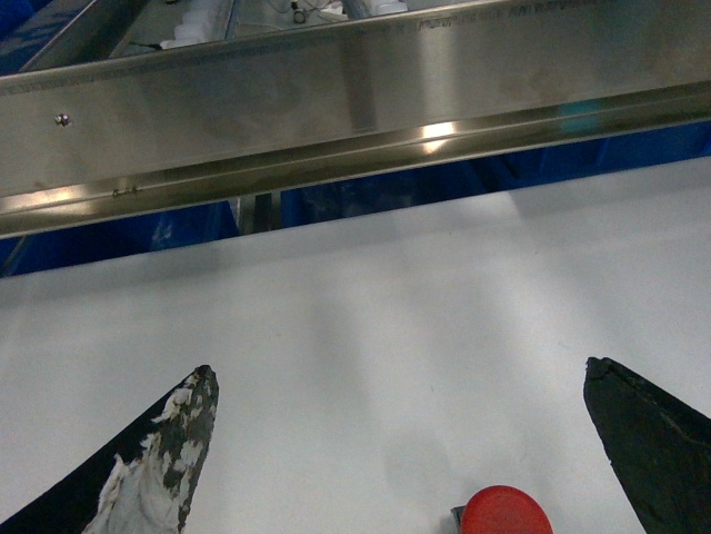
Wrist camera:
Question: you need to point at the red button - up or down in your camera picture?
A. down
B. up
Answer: A

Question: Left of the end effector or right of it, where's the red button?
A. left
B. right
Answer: B

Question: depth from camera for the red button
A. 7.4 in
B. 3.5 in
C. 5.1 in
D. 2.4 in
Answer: A

